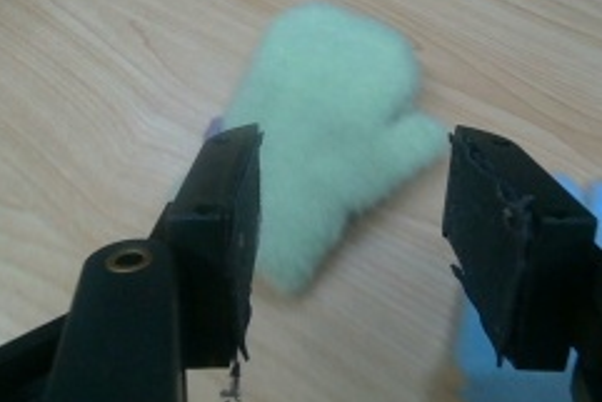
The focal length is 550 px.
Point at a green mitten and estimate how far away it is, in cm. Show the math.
Location: (325, 93)
Opposite edges: (251, 72), (376, 201)
Apparent size = √((376 - 251)² + (201 - 72)²) = 180 px
Actual size ≈ 7.1 cm
Distance = focal length · actual size / apparent size = 550 · 7.1 / 180 = 21.7 cm
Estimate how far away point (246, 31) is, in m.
0.254
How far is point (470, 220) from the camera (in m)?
0.090
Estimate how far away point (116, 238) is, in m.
0.203
